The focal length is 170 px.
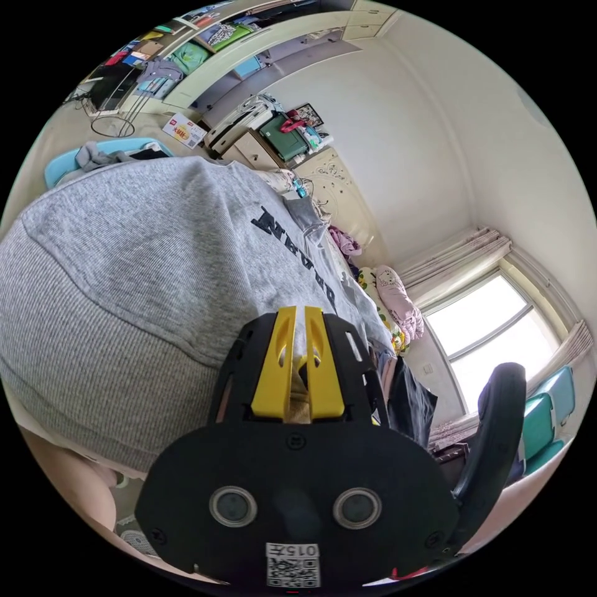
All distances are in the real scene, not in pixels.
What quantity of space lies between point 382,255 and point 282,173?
2291 mm

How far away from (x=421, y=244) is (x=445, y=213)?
2.694 feet

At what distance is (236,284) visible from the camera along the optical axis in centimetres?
17.6

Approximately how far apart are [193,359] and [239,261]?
0.122m

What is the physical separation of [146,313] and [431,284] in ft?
10.063

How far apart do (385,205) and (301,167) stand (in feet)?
4.917

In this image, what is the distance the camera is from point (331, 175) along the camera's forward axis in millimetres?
2147

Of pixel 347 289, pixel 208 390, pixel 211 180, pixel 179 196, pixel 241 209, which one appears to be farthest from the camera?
pixel 347 289

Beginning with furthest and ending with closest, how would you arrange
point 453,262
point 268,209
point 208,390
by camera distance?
1. point 453,262
2. point 268,209
3. point 208,390

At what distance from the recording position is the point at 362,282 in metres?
2.239

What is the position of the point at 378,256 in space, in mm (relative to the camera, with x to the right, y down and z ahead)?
(1422, -877, 2970)

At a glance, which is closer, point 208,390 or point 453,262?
point 208,390

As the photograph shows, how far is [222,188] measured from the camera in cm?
30.4

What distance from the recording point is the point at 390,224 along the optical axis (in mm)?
2636

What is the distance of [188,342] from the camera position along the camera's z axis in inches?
4.41

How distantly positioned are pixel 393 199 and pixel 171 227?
3258mm

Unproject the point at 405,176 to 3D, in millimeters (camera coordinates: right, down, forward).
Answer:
(1708, -2087, 2113)

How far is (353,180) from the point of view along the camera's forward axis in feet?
7.313

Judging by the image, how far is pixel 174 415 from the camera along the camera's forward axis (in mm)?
81

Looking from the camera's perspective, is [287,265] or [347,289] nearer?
[287,265]

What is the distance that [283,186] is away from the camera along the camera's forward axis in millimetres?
1142

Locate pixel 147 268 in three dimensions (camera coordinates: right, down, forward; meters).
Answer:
(-0.122, -0.028, 0.105)

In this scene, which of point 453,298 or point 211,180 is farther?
point 453,298
